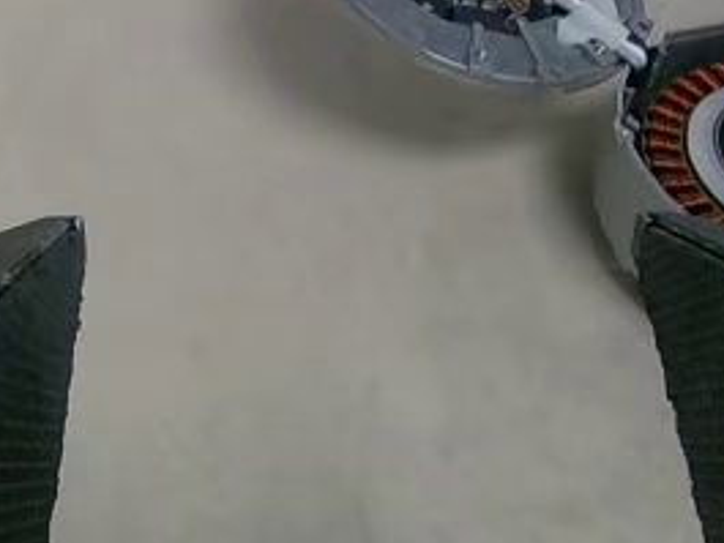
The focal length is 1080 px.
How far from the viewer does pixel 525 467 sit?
0.195 m

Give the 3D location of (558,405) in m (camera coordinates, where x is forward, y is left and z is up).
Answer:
(0.205, -0.035, -0.024)

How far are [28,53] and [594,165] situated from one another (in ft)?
0.437

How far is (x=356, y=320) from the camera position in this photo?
21.1 centimetres

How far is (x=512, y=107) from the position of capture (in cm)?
25.8

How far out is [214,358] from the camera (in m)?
0.201

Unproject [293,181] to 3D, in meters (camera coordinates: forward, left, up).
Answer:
(0.232, 0.015, 0.020)

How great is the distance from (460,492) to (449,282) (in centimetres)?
4.6

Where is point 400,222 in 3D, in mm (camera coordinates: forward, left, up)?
(229, -8, 11)

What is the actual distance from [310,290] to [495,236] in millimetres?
43

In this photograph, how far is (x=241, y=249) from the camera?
0.716 feet

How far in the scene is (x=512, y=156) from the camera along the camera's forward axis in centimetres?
24.6

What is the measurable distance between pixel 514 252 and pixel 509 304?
1.4cm

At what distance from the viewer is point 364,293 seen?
216 millimetres

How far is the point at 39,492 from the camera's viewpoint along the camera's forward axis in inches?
3.40

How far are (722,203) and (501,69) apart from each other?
5.0 centimetres

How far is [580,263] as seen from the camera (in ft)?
0.749
